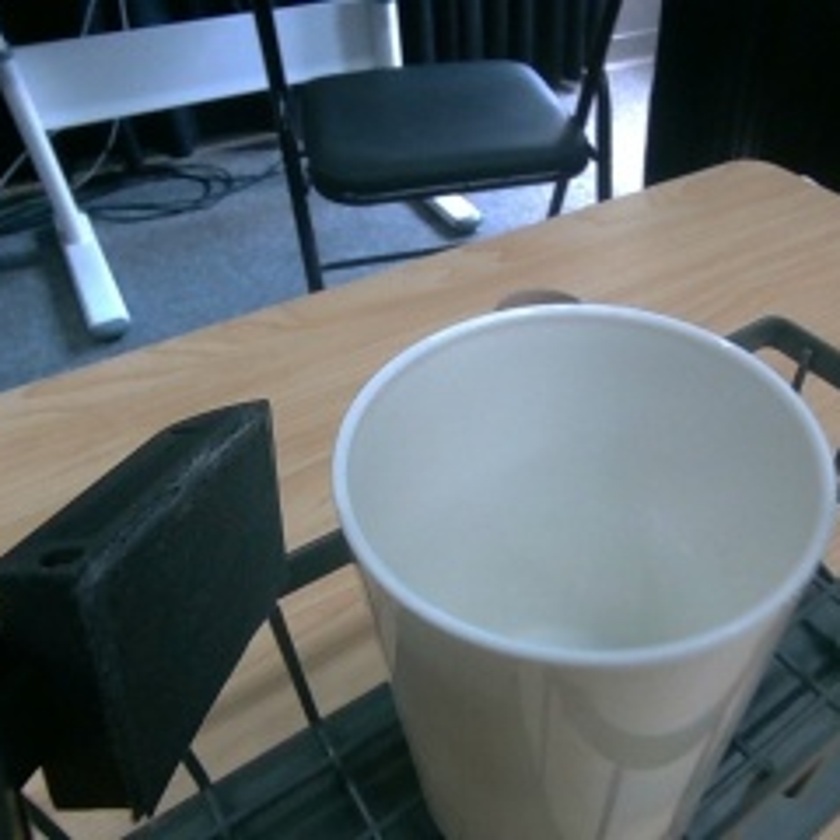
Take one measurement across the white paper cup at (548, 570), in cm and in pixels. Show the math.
Actual size ≈ 5.8 cm
Edges: (358, 570), (817, 570)
Size in the image = 817 − 358 = 459 px
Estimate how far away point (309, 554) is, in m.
0.156
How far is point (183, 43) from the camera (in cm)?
144.6
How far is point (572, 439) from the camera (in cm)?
15.1
